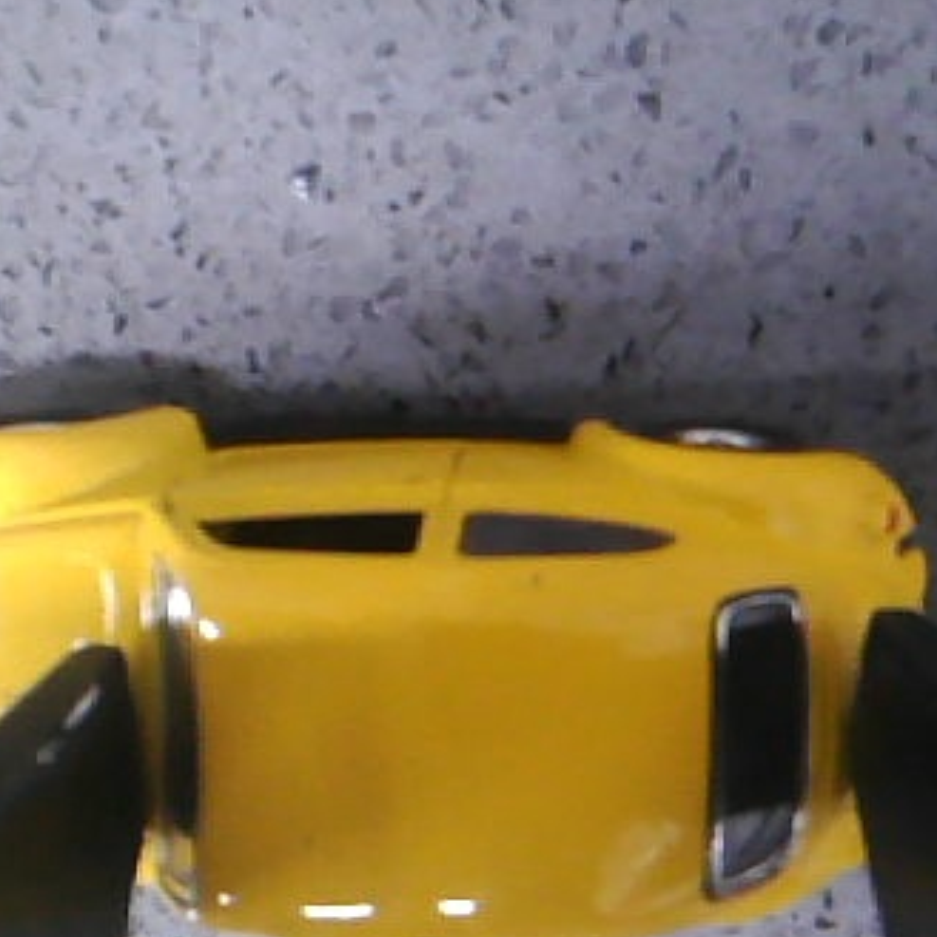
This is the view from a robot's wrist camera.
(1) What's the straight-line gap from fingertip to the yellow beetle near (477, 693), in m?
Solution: It measures 0.008 m.
